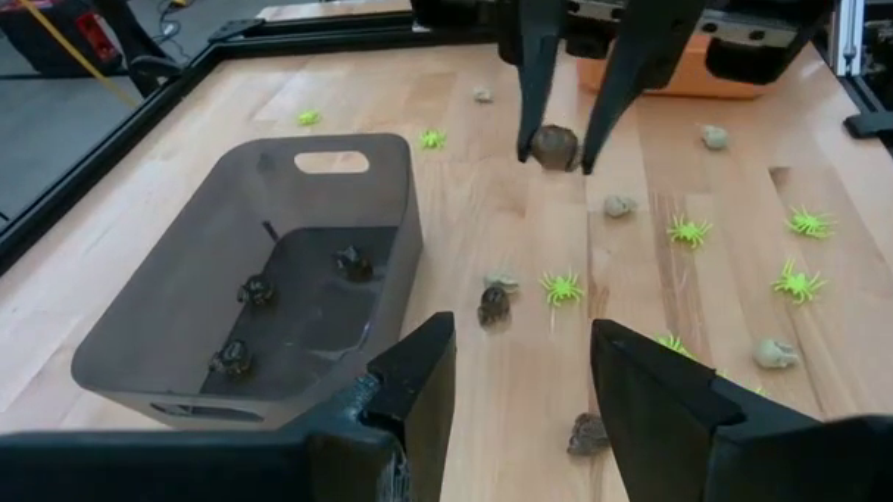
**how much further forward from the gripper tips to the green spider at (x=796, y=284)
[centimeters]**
18.0 centimeters.

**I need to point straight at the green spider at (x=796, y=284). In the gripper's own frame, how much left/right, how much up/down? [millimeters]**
193 millimeters to the right / 63 millimeters down.

